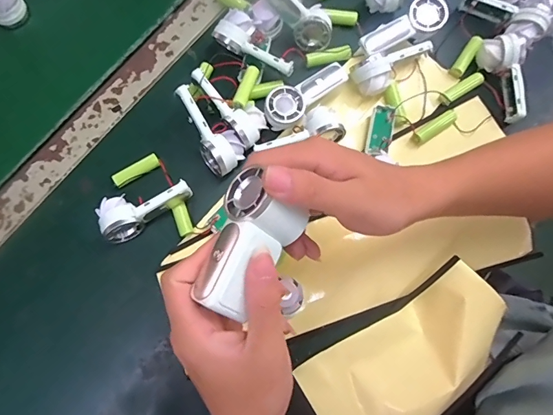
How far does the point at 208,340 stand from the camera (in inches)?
9.21

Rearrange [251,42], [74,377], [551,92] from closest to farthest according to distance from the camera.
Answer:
[74,377] < [251,42] < [551,92]

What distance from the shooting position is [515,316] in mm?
485

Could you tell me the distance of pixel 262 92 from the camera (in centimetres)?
42.9

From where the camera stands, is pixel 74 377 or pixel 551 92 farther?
pixel 551 92

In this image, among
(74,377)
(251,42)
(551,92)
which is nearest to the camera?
(74,377)

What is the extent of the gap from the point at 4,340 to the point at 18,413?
68mm

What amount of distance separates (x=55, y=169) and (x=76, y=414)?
0.803 feet

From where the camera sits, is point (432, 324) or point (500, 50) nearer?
point (432, 324)

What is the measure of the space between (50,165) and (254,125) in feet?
0.725

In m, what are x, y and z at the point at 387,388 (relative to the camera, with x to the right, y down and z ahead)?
(0.099, 0.165, 0.374)

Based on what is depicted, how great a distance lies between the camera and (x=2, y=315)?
366 mm

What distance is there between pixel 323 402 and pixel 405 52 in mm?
362

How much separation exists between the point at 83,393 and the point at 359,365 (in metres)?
0.261

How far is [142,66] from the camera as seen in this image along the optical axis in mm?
441

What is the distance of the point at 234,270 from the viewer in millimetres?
239

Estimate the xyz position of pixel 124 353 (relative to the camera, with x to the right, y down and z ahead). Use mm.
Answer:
(-148, 142, 372)

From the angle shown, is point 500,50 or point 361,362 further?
point 500,50

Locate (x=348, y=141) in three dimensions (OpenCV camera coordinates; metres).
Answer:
(0.076, -0.070, 0.445)

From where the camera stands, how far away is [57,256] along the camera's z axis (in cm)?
38.5

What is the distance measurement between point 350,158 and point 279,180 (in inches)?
2.33

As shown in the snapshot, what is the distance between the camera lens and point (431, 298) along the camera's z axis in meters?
0.373

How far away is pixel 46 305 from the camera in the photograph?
0.371 meters
